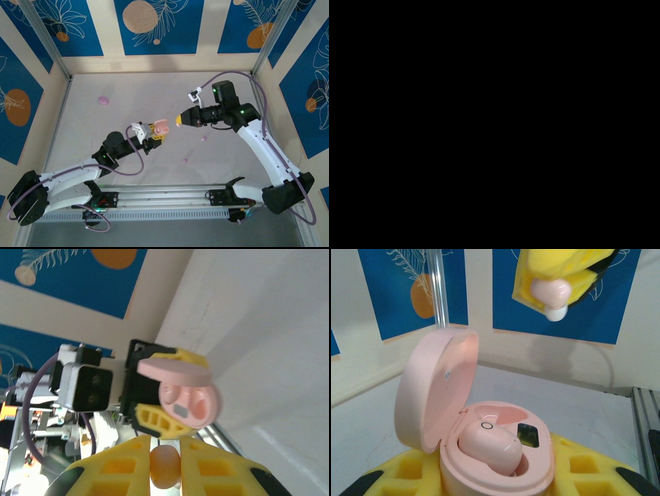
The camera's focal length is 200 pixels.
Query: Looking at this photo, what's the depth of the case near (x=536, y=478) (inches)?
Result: about 2.5 in
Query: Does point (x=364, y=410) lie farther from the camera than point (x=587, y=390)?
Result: no
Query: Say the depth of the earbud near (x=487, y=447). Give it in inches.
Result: about 2.7 in
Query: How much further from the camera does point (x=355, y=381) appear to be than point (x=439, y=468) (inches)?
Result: about 20.6 in
